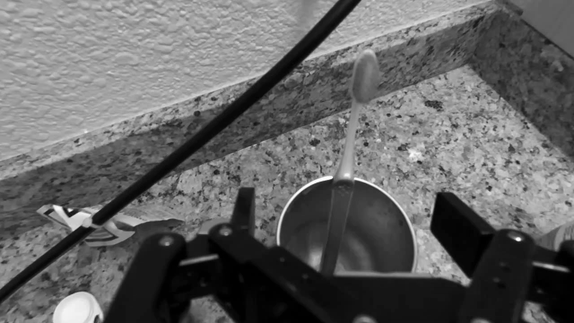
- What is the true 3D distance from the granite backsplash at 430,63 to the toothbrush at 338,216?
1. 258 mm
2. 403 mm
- 1
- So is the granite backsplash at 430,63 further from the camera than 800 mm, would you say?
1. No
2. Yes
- 1
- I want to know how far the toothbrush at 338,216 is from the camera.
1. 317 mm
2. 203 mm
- 2
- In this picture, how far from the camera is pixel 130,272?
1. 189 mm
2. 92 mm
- 2
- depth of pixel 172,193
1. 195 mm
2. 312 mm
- 2
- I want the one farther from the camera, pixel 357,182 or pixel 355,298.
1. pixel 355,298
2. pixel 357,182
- 2
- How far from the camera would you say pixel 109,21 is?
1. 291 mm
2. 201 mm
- 2
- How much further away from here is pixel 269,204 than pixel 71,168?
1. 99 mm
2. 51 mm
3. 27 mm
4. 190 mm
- 2
